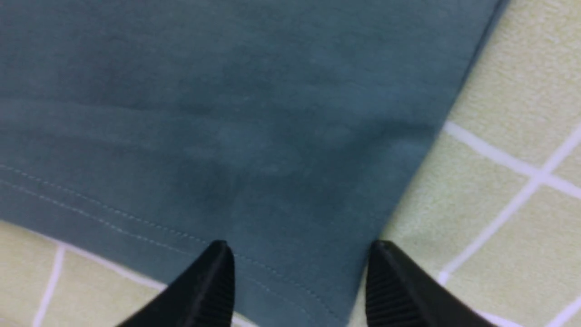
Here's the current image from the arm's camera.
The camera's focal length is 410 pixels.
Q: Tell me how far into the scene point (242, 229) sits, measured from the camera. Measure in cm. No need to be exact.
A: Around 13 centimetres.
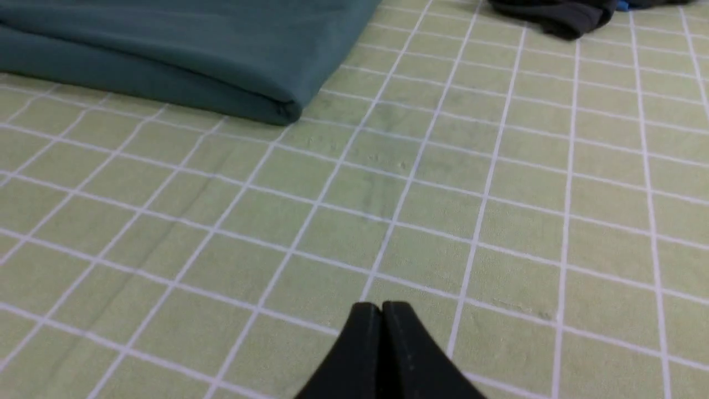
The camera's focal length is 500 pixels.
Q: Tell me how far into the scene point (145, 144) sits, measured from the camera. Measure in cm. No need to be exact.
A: Around 36 centimetres.
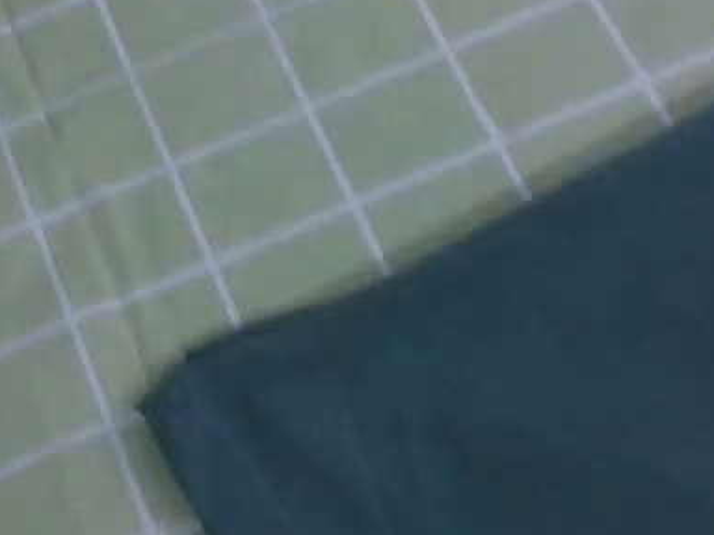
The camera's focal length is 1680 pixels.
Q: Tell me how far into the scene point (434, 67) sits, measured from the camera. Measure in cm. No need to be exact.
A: Around 52 centimetres.
